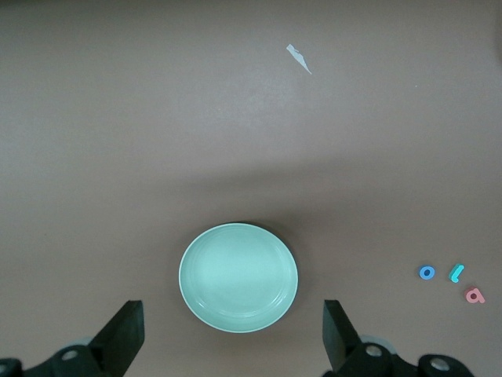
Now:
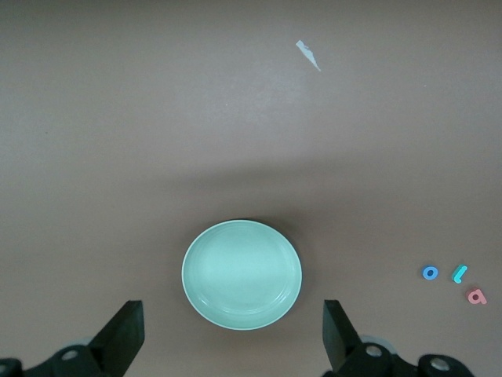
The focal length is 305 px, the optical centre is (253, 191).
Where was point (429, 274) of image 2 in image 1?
[426, 274]
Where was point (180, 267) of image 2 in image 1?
[177, 270]
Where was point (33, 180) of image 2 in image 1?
[31, 187]
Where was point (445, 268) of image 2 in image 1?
[441, 267]
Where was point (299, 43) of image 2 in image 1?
[289, 47]
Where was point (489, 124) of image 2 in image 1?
[482, 123]
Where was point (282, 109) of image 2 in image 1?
[274, 112]
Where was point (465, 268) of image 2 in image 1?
[462, 267]
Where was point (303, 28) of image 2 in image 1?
[293, 32]
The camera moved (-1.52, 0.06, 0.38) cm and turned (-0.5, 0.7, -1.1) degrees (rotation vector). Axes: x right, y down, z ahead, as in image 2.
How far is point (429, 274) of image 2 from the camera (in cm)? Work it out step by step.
Same point in image 1: (426, 274)
Lens distortion: small
Without the rotation = (426, 274) rotated by (0.5, -0.7, 1.1) degrees = (419, 274)
Disparity in x = 419 - 429 = -10 px
Pixels from centre = 419 - 253 = 166 px
Depth = (focal length × move right - pixels from centre × move ahead) / disparity = (305 × (-1.52) - 166 × 0.38) / (-10) = (-463.6 - 63.08) / (-10) = -526.68 / (-10) = 52.7 cm
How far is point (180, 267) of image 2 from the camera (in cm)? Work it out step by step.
Same point in image 1: (177, 270)
Lens distortion: small
Without the rotation = (177, 270) rotated by (0.5, -0.7, 1.1) degrees = (172, 266)
Disparity in x = 172 - 180 = -8 px, too small to triangulate
Depth by eye ≈ 53.1 cm
